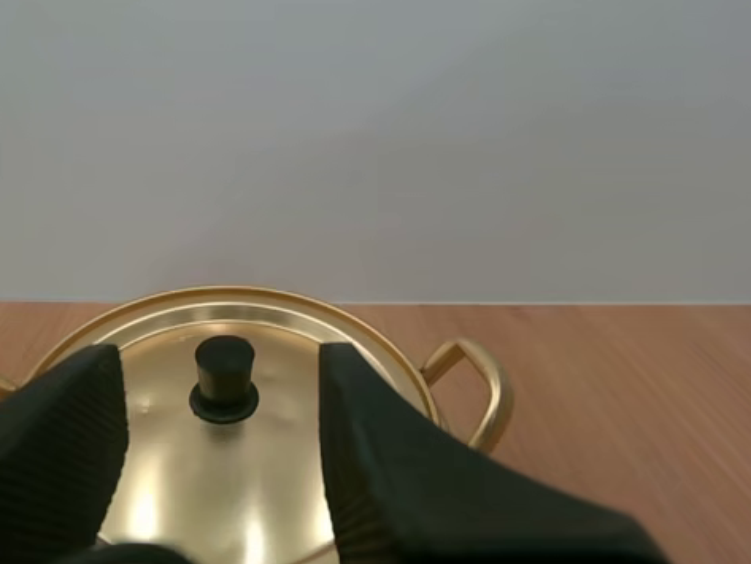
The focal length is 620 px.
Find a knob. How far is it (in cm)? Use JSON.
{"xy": [224, 378], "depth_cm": 23.1}
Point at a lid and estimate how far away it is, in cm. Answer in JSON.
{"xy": [246, 471], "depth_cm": 21.7}
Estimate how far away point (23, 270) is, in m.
0.435
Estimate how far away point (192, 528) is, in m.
0.198
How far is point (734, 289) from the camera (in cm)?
46.7
